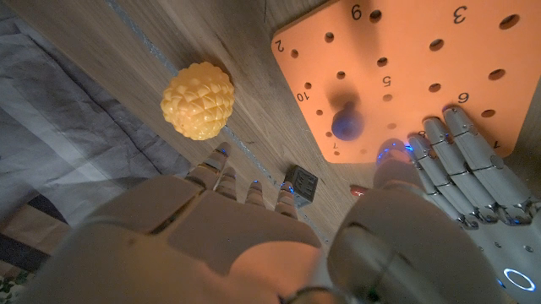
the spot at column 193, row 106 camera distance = 0.22 m
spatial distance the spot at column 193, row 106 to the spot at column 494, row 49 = 0.27 m
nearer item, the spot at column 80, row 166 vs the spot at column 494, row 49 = the spot at column 494, row 49
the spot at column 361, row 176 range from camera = 0.33 m
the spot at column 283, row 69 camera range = 0.22 m
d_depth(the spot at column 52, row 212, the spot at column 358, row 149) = 0.09 m
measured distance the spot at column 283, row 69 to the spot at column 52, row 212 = 0.50 m
